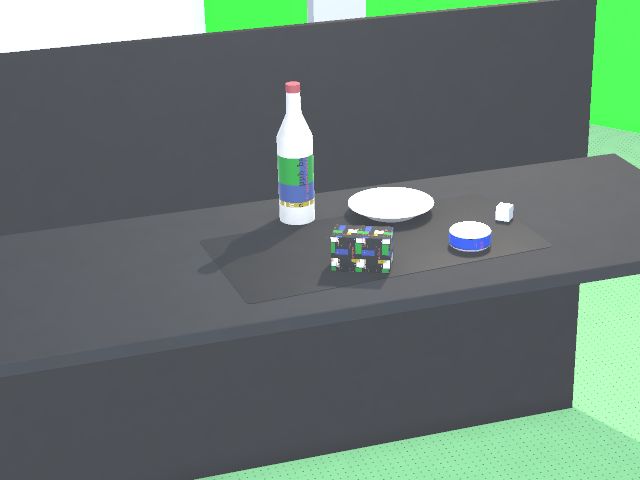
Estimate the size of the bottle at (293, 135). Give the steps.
Actual span ≈ 30.7 cm
Edges: (292, 81), (297, 224)
Span in pixels = √((297 - 292)² + (224 - 81)²) = 143 px
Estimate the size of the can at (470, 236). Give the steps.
Actual span ≈ 8.2 cm
Edges: (449, 236), (490, 236)
Span in pixels = 490 - 449 = 41 px
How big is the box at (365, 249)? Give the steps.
Actual span ≈ 12.1 cm
Edges: (331, 249), (393, 249)
Span in pixels = 393 - 331 = 62 px
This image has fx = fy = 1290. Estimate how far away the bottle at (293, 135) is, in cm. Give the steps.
Distance = focal length × actual span / span in pixels = 1290 × 30.7 / 143 = 276.9 cm
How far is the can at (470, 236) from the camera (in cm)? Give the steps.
Distance = focal length × actual span / span in pixels = 1290 × 8.2 / 41 = 258.0 cm
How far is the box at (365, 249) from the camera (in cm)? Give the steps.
Distance = focal length × actual span / span in pixels = 1290 × 12.1 / 62 = 251.8 cm
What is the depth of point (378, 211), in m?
2.793
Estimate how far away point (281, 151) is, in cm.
269.2
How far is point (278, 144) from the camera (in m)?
2.695
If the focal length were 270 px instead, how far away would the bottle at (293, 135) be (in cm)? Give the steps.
Distance = focal length × actual span / span in pixels = 270 × 30.7 / 143 = 58.0 cm
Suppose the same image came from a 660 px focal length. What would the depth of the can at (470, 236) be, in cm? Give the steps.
Distance = focal length × actual span / span in pixels = 660 × 8.2 / 41 = 132.0 cm
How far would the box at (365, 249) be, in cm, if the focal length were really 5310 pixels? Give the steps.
Distance = focal length × actual span / span in pixels = 5310 × 12.1 / 62 = 1036.3 cm
